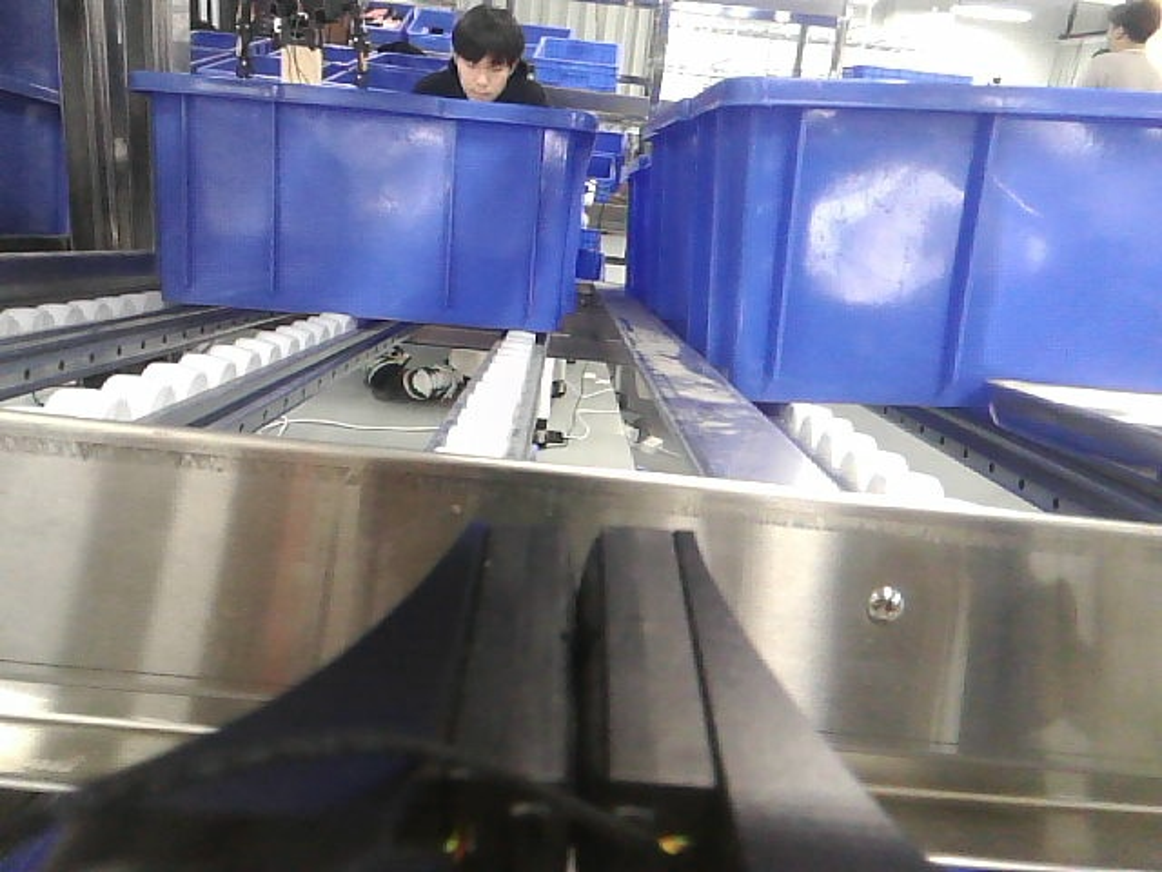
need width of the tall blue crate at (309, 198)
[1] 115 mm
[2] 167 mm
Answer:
2
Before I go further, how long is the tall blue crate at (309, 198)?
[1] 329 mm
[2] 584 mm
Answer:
1
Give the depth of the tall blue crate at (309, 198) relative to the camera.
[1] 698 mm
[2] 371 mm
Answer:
1
